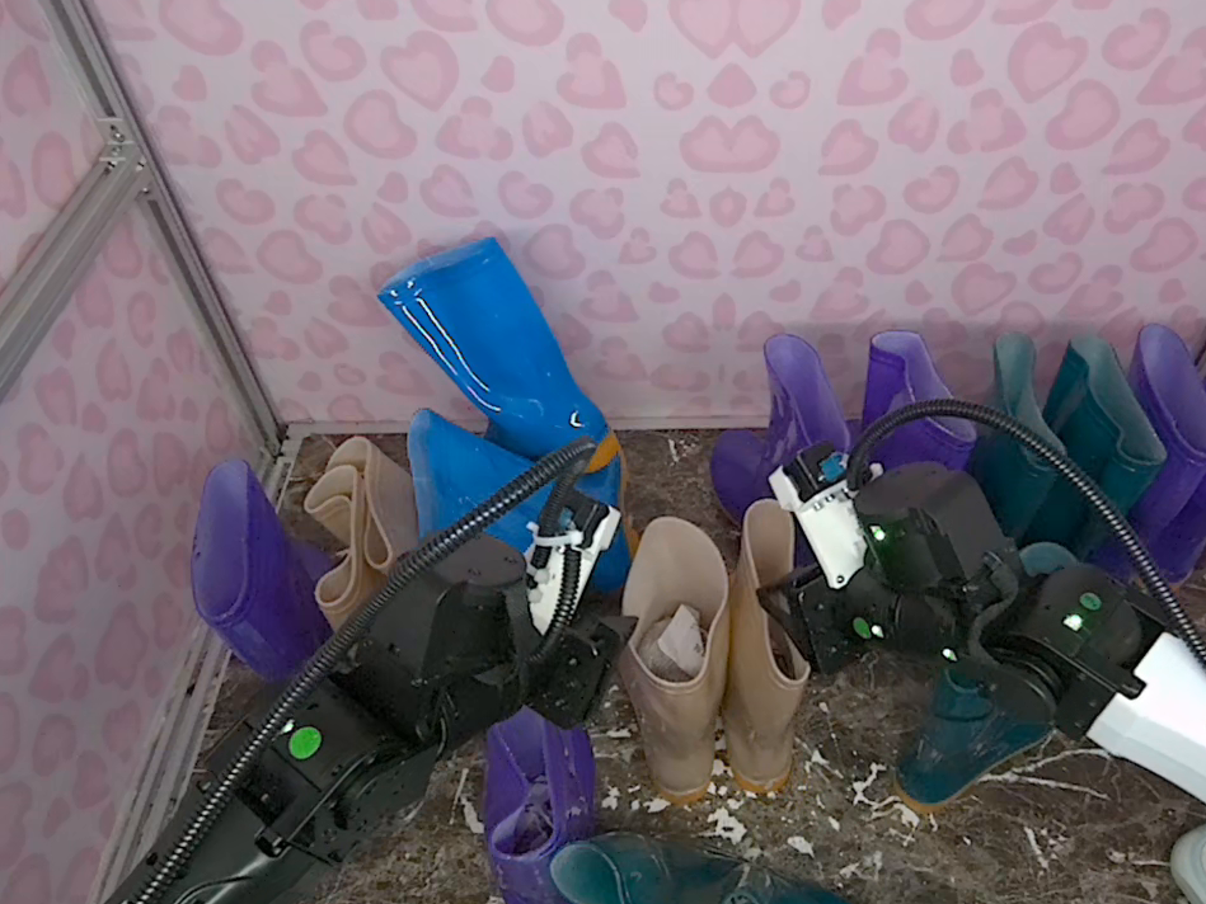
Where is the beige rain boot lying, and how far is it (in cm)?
(675, 620), 81.1 cm
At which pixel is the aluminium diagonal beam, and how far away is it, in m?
(78, 217), 0.866 m
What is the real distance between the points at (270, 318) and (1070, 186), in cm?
93.1
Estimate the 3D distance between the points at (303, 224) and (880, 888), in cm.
91.2
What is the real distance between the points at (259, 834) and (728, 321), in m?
0.856
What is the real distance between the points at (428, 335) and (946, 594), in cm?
65.2
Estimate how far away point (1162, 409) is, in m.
0.876
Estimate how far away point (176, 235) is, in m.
1.019
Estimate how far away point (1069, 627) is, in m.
0.493
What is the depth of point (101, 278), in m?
0.946
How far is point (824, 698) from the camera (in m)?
0.983
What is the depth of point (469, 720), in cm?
51.8
